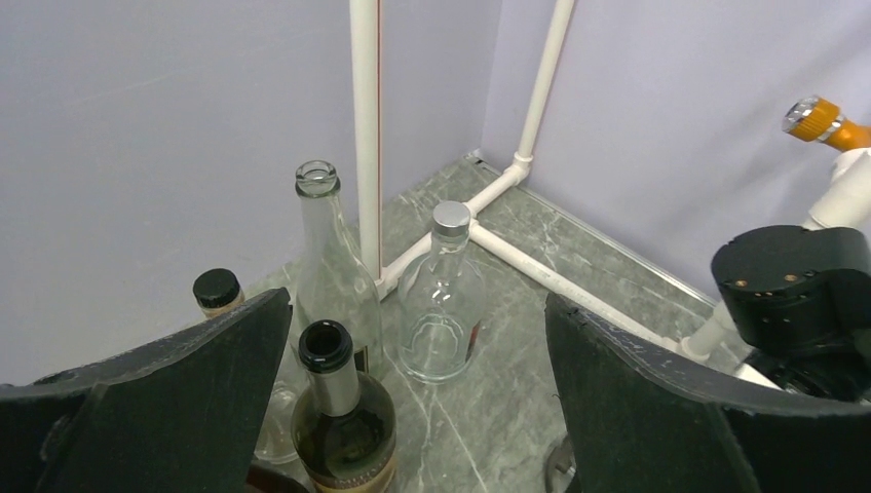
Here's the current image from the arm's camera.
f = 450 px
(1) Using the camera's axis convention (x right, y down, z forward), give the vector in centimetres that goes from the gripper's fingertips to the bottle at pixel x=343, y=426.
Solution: -5.3, 9.8, 13.8
